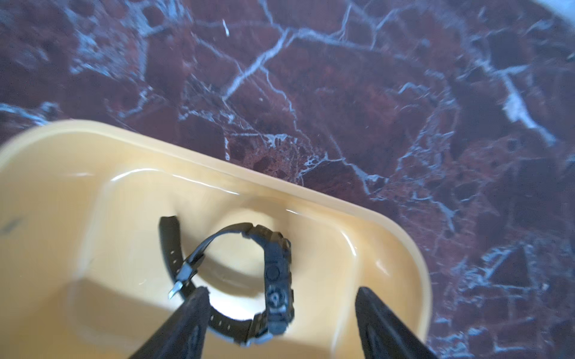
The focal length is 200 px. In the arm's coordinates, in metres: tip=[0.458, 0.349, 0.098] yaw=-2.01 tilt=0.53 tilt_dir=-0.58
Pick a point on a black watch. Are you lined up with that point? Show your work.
Black watch: pixel (275, 273)
Where the gripper would land: (278, 273)
Gap right in the image ≈ -0.002 m
Gap up in the image ≈ 0.000 m
Image right, in the arm's axes = (cos(yaw), sin(yaw)) = (cos(-2.01), sin(-2.01)) = (-0.425, -0.905)
Image up, in the arm's axes = (-sin(yaw), cos(yaw)) = (0.905, -0.425)
Move = gap right * image right + gap up * image up = -0.002 * (-0.425, -0.905) + 0.000 * (0.905, -0.425) = (0.001, 0.002) m
Target = tip + move = (0.458, 0.349) + (0.001, 0.002) = (0.459, 0.351) m
Distance to move = sqrt(0.001^2 + 0.002^2) = 0.002 m
Lined up (within 0.02 m)? 0.002 < 0.02, so yes
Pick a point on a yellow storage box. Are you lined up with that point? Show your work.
Yellow storage box: pixel (93, 193)
Where the gripper would land: (278, 273)
Gap right in the image ≈ -0.137 m
Gap up in the image ≈ 0.045 m
Image right, in the arm's axes = (cos(yaw), sin(yaw)) = (cos(-2.01), sin(-2.01)) = (-0.425, -0.905)
Image up, in the arm's axes = (-sin(yaw), cos(yaw)) = (0.905, -0.425)
Move = gap right * image right + gap up * image up = -0.137 * (-0.425, -0.905) + 0.045 * (0.905, -0.425) = (0.099, 0.105) m
Target = tip + move = (0.458, 0.349) + (0.099, 0.105) = (0.557, 0.454) m
Distance to move = sqrt(0.099^2 + 0.105^2) = 0.144 m
Lined up (within 0.02 m)? 0.144 >= 0.02, so no
